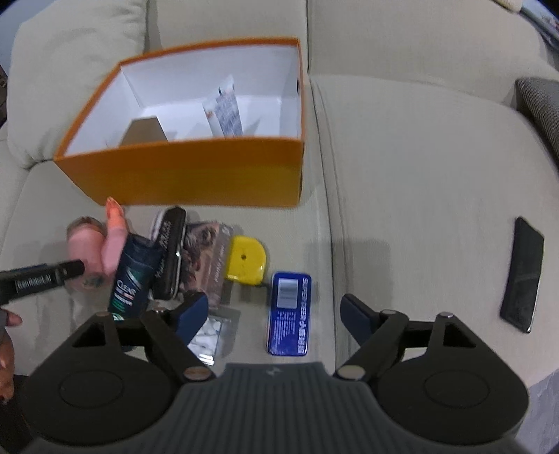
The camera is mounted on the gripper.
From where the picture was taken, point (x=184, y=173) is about 25.3 cm away.
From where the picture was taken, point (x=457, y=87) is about 42.7 cm away.
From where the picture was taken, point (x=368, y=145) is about 35.2 cm away.
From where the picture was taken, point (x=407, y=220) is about 29.7 cm away.
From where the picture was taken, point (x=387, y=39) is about 36.4 cm away.
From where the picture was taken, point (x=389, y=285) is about 26.5 cm away.
